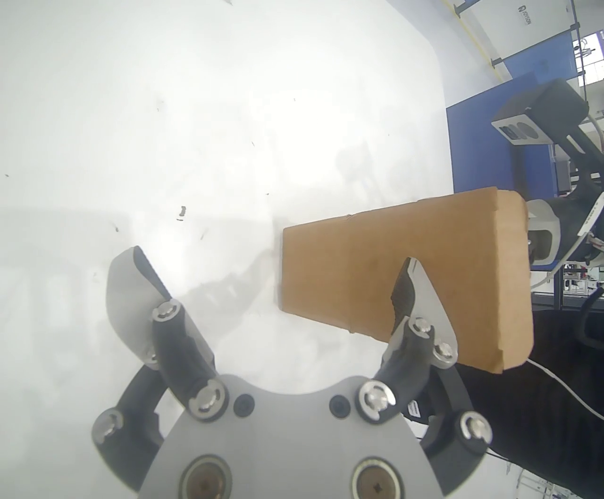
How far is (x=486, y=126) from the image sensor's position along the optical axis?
469 millimetres

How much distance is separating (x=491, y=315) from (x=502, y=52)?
16.761 ft

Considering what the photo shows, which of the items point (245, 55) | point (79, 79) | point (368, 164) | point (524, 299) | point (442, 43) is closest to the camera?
point (524, 299)

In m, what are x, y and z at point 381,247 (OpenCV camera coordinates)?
(0.051, -0.001, 0.133)

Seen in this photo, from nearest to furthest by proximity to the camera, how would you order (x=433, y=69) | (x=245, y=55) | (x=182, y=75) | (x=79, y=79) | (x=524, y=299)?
(x=524, y=299)
(x=79, y=79)
(x=182, y=75)
(x=245, y=55)
(x=433, y=69)

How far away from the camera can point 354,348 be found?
10.71 inches

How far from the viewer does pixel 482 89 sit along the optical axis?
2.813 metres

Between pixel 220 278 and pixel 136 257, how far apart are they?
96 millimetres

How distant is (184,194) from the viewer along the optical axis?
17.2 centimetres

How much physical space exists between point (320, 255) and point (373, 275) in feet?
0.155

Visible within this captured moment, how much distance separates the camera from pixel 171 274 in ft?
0.540

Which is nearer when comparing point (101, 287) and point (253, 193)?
point (101, 287)

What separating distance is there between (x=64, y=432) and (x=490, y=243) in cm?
25.8

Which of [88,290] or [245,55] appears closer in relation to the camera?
[88,290]

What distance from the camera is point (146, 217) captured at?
0.515 feet

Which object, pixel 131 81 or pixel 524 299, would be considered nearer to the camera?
pixel 524 299

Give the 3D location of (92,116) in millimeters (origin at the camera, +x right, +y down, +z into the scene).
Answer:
(-134, -89, 140)

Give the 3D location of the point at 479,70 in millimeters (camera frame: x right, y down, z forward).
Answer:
(2545, -2452, 2820)

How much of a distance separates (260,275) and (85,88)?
0.605 feet

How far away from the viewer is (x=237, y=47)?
0.201 m

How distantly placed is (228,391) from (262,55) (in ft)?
0.918

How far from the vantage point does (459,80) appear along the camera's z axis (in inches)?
93.44

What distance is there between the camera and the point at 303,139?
0.241 meters
